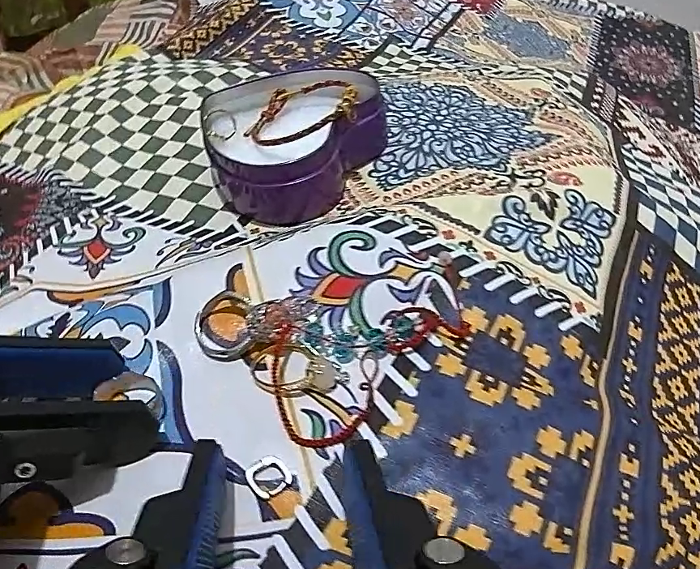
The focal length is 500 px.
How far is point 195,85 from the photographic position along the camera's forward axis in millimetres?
342

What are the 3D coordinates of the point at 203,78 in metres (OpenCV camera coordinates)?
(-0.106, -0.161, 0.350)

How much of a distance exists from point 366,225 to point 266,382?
0.074 m

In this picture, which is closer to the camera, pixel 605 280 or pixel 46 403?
pixel 46 403

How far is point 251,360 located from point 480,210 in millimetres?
112

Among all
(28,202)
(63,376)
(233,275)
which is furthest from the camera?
(28,202)

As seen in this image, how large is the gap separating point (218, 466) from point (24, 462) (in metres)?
0.044

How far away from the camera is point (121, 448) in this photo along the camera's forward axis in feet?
0.363

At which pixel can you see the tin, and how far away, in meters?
[292,156], 0.225 meters

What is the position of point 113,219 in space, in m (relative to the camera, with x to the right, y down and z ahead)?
(-0.125, -0.037, 0.245)

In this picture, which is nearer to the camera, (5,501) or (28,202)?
(5,501)

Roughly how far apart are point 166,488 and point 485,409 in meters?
0.089

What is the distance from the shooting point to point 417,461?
12.2 centimetres

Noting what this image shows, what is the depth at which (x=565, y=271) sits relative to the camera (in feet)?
0.604

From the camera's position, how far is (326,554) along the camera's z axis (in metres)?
0.102

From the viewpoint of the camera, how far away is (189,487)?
90mm

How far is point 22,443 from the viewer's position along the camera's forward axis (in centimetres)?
8.6

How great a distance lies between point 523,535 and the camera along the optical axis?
106mm
